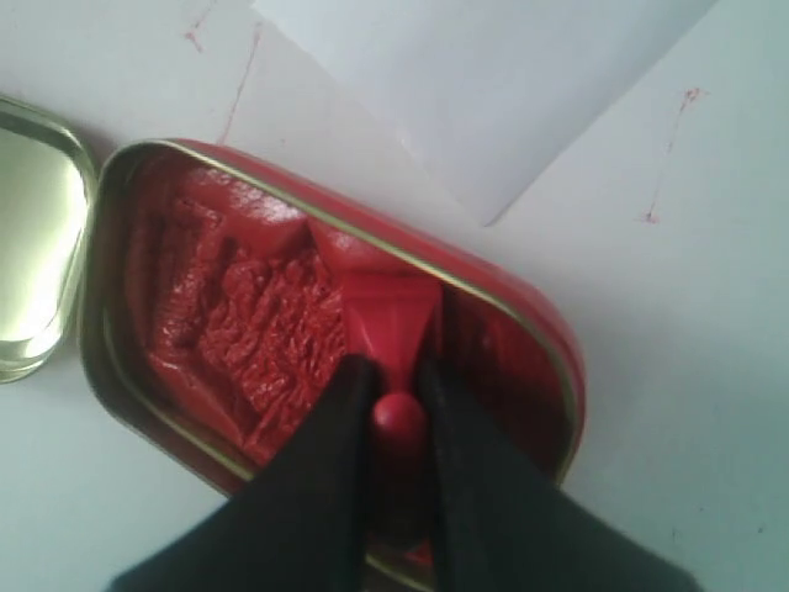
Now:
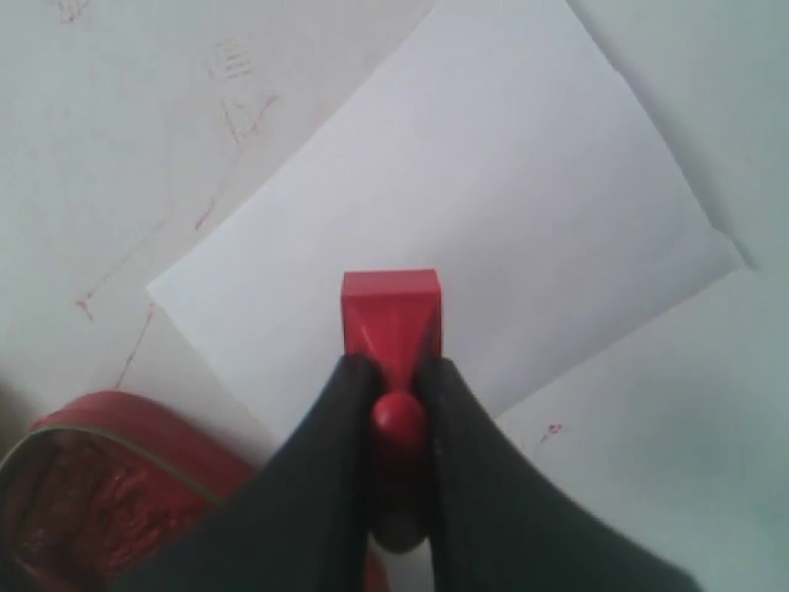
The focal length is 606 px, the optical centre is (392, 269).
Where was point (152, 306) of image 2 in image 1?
[259, 26]
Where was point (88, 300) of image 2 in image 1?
[196, 30]
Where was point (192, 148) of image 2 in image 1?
out of view
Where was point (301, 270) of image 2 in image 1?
out of view
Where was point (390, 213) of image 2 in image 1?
out of view
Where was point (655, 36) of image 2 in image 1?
out of view
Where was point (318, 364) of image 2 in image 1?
[432, 59]
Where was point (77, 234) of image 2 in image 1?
out of view
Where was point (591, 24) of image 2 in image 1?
out of view
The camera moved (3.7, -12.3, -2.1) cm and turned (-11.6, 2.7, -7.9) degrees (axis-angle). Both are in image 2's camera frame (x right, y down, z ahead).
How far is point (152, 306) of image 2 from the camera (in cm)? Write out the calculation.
Match in image 1: (259, 26)
Lens distortion: small
With the camera's turn undone = (259, 26) rotated by (11.6, -2.7, 7.9) degrees = (260, -156)
Parallax in y = -156 - 306 = -462 px
Pixels from centre = -156 - 269 = -425 px
Depth = (focal length * move down - pixels from centre * move ahead) / parallax = (606 * (-12.3) - (-425) * (-2.1)) / (-462) = (-7453.8 - 892.5) / (-462) = -8346.3 / (-462) = 18.1 cm
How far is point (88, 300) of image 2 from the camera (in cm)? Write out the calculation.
Match in image 1: (196, 30)
Lens distortion: small
With the camera's turn undone = (196, 30) rotated by (11.6, -2.7, 7.9) degrees = (188, -163)
Parallax in y = -163 - 300 = -463 px
Pixels from centre = -163 - 269 = -432 px
Depth = (focal length * move down - pixels from centre * move ahead) / parallax = (606 * (-12.3) - (-432) * (-2.1)) / (-463) = (-7453.8 - 907.2) / (-463) = -8361 / (-463) = 18.1 cm
